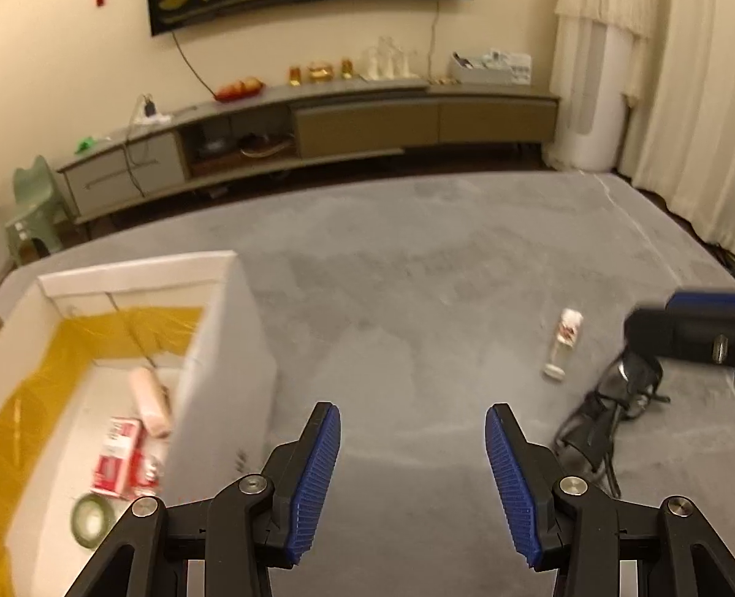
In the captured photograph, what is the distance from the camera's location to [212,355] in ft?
0.601

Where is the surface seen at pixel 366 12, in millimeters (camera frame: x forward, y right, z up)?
(1359, -46, 1297)

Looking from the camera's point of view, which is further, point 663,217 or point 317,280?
point 663,217

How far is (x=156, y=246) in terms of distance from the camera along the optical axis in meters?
0.500

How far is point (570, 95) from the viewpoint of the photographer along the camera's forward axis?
1383 mm

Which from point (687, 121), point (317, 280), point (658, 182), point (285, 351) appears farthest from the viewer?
point (658, 182)

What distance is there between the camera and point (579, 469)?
21.1 centimetres

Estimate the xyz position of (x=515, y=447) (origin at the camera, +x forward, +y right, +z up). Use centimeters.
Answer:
(8.9, 3.9, -3.9)

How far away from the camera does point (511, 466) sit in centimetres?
8.5

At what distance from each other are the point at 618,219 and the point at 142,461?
65.7cm

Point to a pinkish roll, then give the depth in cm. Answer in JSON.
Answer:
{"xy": [149, 407], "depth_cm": 25.0}

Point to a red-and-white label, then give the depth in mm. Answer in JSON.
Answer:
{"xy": [564, 339], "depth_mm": 300}

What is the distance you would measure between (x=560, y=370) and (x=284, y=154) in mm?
1454

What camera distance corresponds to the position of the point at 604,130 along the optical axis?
4.697ft

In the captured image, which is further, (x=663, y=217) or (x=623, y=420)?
(x=663, y=217)

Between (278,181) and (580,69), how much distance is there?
1485 millimetres

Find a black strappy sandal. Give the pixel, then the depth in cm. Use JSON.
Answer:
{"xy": [612, 405], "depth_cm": 23.0}

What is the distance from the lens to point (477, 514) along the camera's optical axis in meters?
0.209

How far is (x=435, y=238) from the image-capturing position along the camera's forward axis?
0.447 m

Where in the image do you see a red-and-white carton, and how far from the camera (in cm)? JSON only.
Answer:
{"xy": [117, 453], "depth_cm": 23.5}

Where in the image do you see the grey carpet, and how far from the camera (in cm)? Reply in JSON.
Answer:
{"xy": [444, 274], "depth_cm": 39.4}

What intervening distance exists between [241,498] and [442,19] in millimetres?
1952
